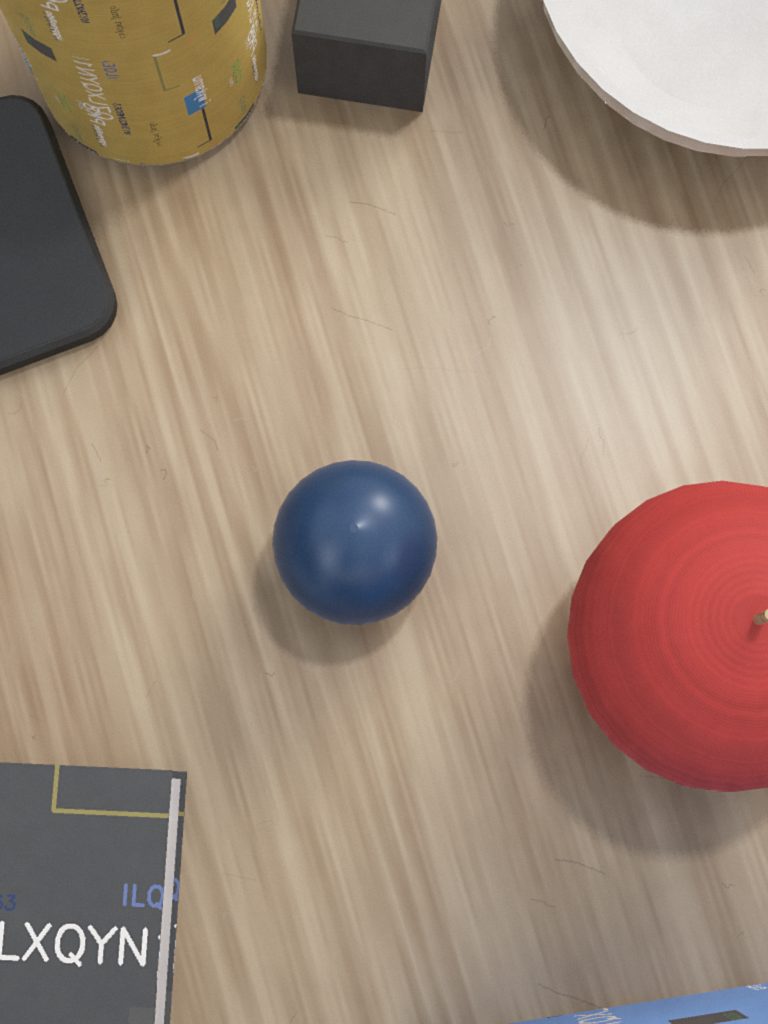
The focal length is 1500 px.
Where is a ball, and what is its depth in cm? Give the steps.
Location: (354, 542)
Edges: (272, 542), (436, 542)
Size in the image = 436 − 272 = 164 px
True size ≈ 4.2 cm
Distance = focal length × true size ÷ size in the image = 1500 × 4.2 ÷ 164 = 38.4 cm
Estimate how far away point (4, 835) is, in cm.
36.8
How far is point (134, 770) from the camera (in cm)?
37.1
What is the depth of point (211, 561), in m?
0.411
